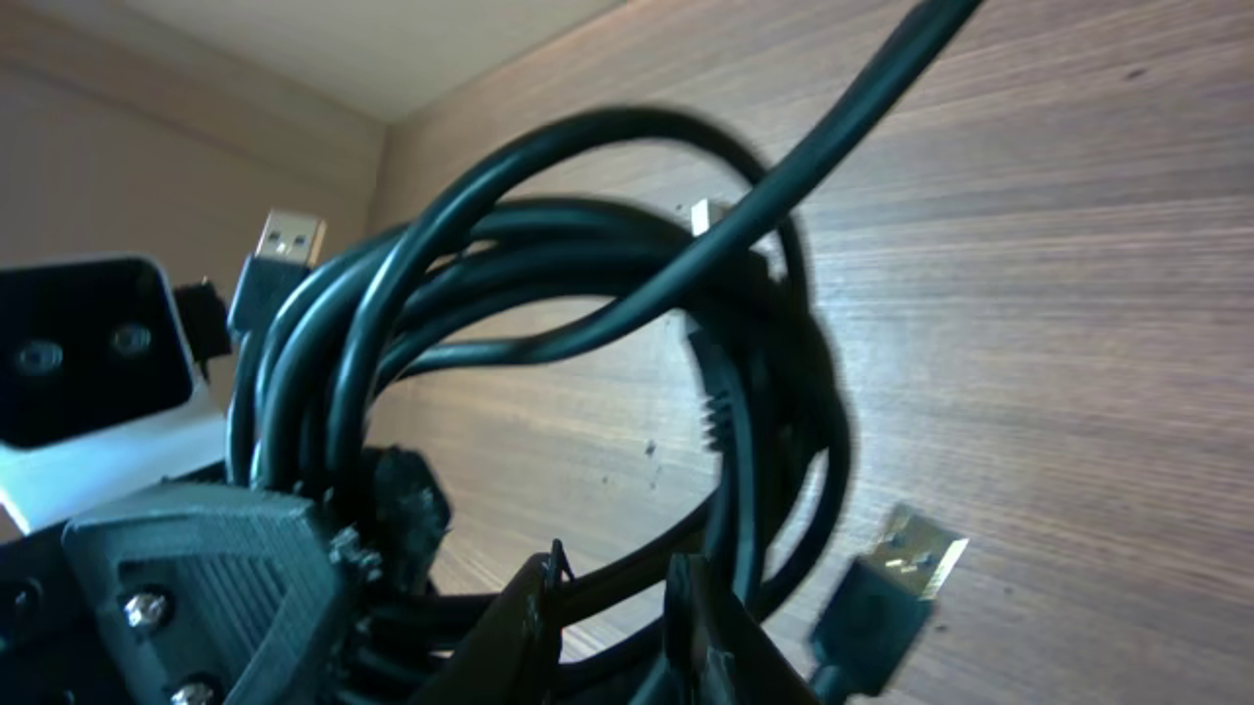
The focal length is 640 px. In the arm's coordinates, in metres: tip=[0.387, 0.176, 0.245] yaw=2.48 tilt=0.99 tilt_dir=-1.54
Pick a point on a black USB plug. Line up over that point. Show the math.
Black USB plug: at (868, 627)
Going straight down, the gripper lands at: (1037, 549)
Error right in the image ≈ 0.019 m (measured in the arm's xy plane; from this camera angle, the point appears left of the landing spot)
Error up in the image ≈ -0.008 m
Image right, in the arm's axes = (cos(yaw), sin(yaw)) = (cos(2.48), sin(2.48)) = (-0.789, 0.614)
Image up, in the arm's axes = (-sin(yaw), cos(yaw)) = (-0.614, -0.789)
Move = error right × image right + error up × image up = 0.019 × (-0.789, 0.614) + (-0.008) × (-0.614, -0.789) = (-0.010, 0.018) m
Goal = tip + move = (0.387, 0.176) + (-0.010, 0.018) = (0.377, 0.194) m
Distance to move = √((-0.010)² + 0.018²) = 0.021 m
Lined up before the move (within 0.02 m)? 0.021 ≥ 0.02, so no
